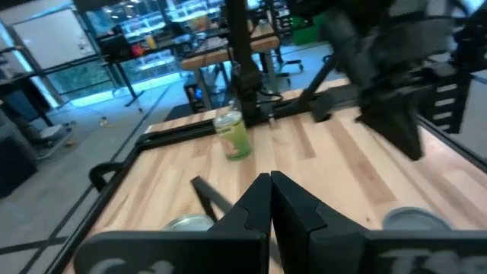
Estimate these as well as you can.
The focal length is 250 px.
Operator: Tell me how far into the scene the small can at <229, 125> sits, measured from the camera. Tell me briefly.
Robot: The depth of the small can at <229, 125> is 55.3 cm.
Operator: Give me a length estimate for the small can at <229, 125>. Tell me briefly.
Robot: From one end to the other, the small can at <229, 125> is roughly 11.4 cm.
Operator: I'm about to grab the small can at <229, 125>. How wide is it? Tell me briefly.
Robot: A grasp on the small can at <229, 125> requires a jaw opening of about 6.2 cm.
